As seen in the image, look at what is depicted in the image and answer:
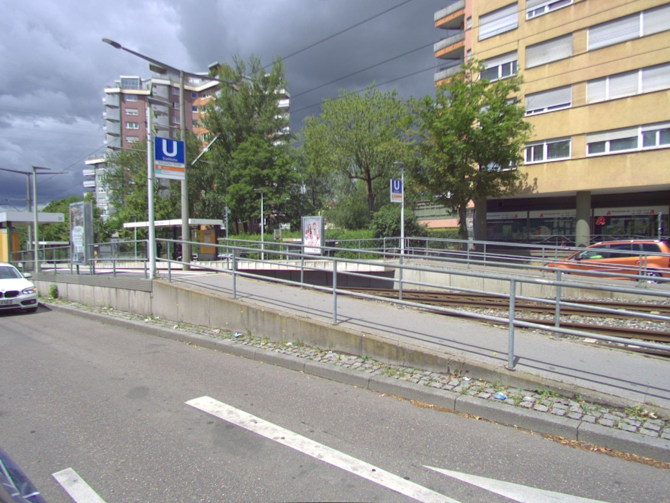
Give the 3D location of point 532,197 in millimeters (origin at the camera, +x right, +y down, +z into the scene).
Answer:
(12918, -3413, 27518)

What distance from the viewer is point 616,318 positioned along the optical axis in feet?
29.1

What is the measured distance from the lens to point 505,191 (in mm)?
23878

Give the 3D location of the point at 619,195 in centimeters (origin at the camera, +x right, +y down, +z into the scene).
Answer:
(1703, -325, 2532)

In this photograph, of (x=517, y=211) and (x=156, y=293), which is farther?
(x=517, y=211)

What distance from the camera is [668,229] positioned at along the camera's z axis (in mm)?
23791

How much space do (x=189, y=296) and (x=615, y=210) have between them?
26.3 m

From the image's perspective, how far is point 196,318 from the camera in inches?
312

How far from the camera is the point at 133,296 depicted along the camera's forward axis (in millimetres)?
9810

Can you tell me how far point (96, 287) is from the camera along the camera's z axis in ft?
37.7

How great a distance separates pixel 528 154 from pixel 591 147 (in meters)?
3.40

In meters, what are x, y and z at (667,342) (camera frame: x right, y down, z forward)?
(5.35, 1.42, 6.81)

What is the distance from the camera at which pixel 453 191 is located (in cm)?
2412

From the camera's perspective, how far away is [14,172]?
38225 millimetres

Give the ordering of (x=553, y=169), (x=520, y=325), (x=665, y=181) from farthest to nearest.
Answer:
(x=553, y=169), (x=665, y=181), (x=520, y=325)

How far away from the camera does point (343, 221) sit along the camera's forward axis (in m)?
48.7

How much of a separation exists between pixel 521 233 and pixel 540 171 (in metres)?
5.65

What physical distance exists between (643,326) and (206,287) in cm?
840

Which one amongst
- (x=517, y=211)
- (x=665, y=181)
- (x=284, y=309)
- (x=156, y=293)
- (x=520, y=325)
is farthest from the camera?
(x=517, y=211)

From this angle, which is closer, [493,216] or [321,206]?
[493,216]

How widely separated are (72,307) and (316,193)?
54589 mm

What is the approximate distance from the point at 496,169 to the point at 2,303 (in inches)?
901
